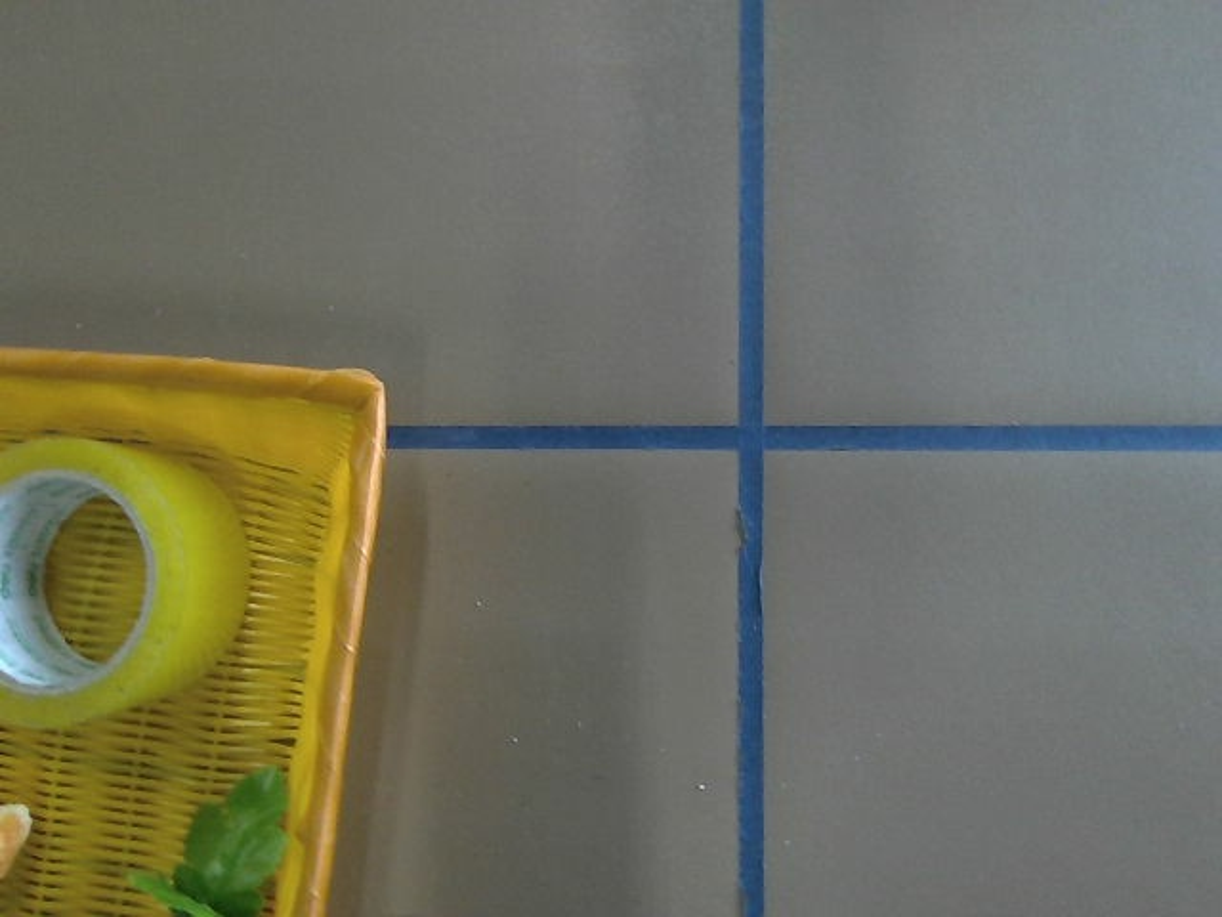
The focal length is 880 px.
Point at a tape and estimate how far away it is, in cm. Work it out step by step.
Position in the image: (188, 526)
Endpoints: (124, 447), (124, 709)
Span in the image = 709 - 447 = 262 px
True span ≈ 9.7 cm
Distance from the camera = focal length × true span / span in the image = 880 × 9.7 / 262 = 32.6 cm
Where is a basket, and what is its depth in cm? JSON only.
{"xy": [291, 440], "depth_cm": 35.2}
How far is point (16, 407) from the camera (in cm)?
36.1
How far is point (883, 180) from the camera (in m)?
0.368
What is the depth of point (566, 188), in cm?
38.0
